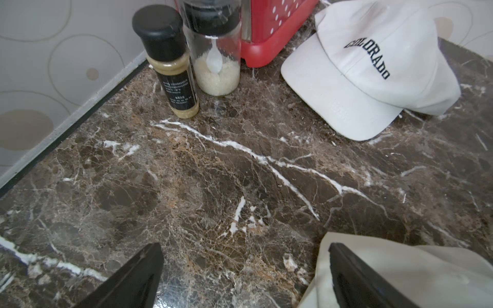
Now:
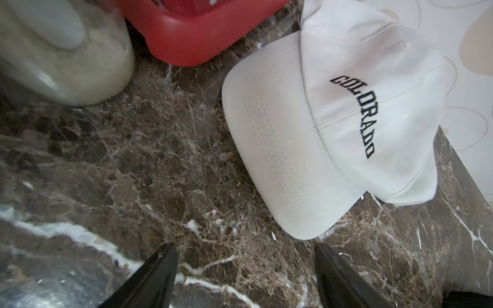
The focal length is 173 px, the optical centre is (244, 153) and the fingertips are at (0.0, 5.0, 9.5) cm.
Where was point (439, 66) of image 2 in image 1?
[420, 8]
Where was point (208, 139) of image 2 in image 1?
[279, 99]
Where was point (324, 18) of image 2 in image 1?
[330, 19]
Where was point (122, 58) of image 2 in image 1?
[238, 69]
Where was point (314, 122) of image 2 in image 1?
[340, 72]
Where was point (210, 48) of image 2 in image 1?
[272, 54]
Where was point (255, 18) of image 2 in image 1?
[289, 33]
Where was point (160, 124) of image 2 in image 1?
[255, 97]
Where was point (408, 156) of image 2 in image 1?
[418, 68]
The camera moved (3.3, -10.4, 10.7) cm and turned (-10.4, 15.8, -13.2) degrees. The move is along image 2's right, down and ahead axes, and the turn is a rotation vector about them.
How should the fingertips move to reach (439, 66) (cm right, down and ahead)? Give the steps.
Match in image 1: (420, 8)
Lens distortion: small, but non-square pixels can throw off triangulation
Depth by eye ≈ 15.9 cm
Right of the camera ≈ 18.1 cm
Down from the camera ≈ -7.5 cm
From the fingertips = (right, down, depth) - fingertips = (18.1, -7.5, 15.9) - (0.0, 5.0, 9.5) = (18.1, -12.5, 6.4) cm
If I closed now, would that point be between the fingertips? no
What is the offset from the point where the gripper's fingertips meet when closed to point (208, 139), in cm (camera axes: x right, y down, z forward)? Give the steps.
Match in image 1: (279, 99)
Lens distortion: small
Without the rotation = (279, 99) rotated by (10.4, -15.8, 13.2) degrees = (247, 69)
Parallax in y = 69 - 139 = -70 px
Pixels from centre = 69 - 153 = -84 px
Depth = (focal length · move down - pixels from centre · move ahead) / parallax = (173 · (-10.4) - (-84) · 10.7) / (-70) = (-1799.2 - (-898.8)) / (-70) = -900.4 / (-70) = 12.9 cm
Right of the camera = (x - centre x) · depth / focal length = (208 - 244) · 12.9 / 173 = -2.7 cm
Down from the camera = (y - centre y) · depth / focal length = (139 - 153) · 12.9 / 173 = -1.0 cm
From the fingertips = (right, down, depth) - fingertips = (-2.7, -1.0, 12.9) - (0.0, 5.0, 9.5) = (-2.7, -6.0, 3.4) cm
If I closed now, would that point be between the fingertips? no
